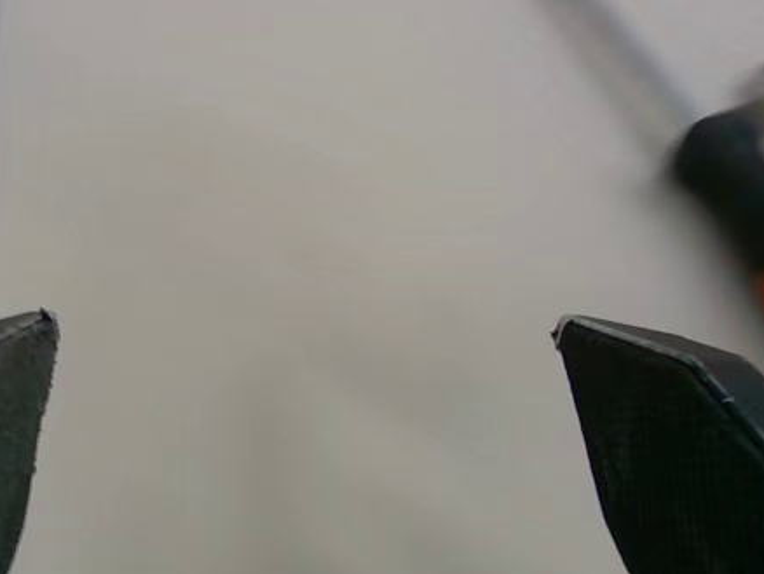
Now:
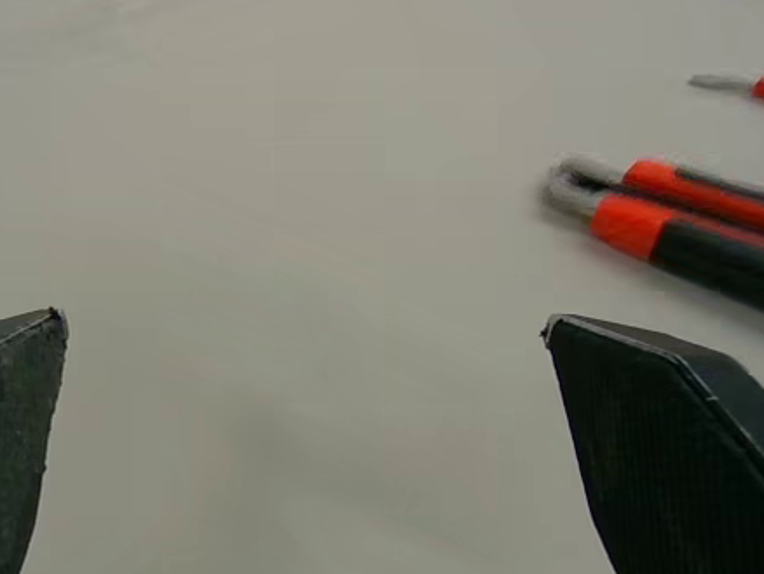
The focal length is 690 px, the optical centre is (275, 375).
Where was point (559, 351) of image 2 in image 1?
on the gripper
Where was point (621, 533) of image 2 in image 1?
on the gripper
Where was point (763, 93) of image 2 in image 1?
out of view
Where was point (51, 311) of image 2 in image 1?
on the gripper
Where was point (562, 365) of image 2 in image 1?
on the gripper
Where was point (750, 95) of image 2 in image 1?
out of view
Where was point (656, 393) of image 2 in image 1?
on the gripper
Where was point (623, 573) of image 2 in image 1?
on the gripper
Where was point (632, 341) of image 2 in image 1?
on the gripper
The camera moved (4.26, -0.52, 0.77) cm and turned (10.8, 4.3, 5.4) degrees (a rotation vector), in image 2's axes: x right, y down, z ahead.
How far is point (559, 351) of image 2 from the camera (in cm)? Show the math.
Same point in image 1: it moves with the camera, so can't triangulate
Depth ≈ 9.7 cm
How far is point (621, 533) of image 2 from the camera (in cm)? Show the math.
Same point in image 1: it moves with the camera, so can't triangulate
Depth ≈ 7.9 cm
